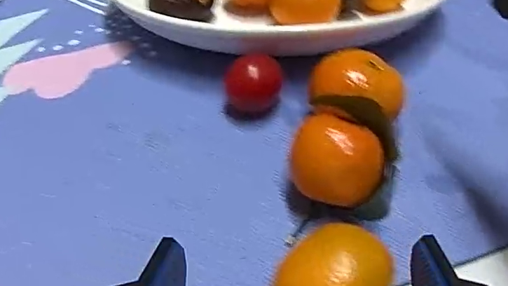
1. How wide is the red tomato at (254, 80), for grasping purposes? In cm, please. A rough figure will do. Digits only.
3
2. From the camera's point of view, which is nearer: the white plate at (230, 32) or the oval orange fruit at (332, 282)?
oval orange fruit
